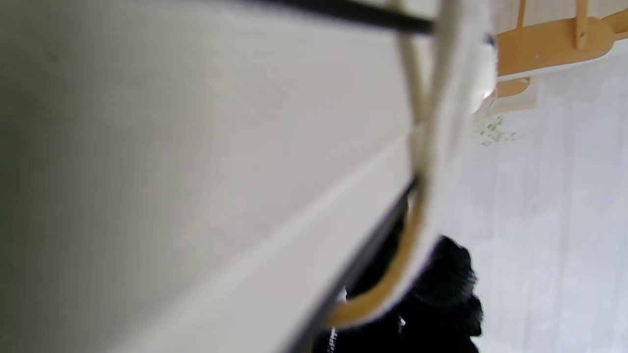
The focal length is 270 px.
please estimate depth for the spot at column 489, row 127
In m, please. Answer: Approx. 0.36 meters
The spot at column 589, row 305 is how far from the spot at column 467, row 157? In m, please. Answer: Approx. 0.22 meters
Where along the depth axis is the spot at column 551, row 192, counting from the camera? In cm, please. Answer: Approx. 32 centimeters
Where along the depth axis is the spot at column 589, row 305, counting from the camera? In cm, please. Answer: Approx. 31 centimeters
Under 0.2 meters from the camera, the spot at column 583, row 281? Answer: No
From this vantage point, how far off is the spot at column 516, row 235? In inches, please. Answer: Approx. 14 inches
